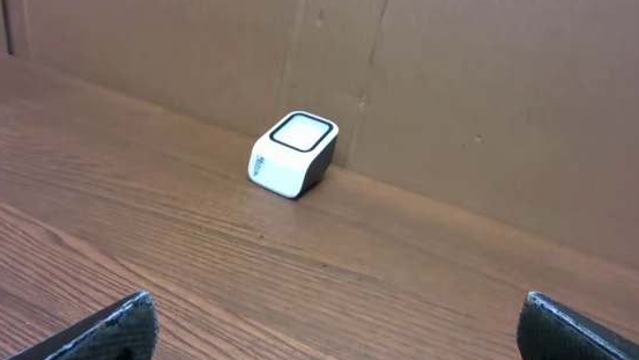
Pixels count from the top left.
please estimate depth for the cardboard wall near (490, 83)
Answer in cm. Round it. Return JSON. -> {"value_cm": 54}
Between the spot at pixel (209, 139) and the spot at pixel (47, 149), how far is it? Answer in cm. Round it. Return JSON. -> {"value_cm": 23}
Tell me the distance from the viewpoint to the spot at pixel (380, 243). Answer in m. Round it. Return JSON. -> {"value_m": 0.47}
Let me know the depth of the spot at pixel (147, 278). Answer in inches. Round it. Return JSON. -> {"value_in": 14}
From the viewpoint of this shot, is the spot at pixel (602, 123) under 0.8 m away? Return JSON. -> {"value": true}
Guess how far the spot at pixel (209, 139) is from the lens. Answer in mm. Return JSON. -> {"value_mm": 659}
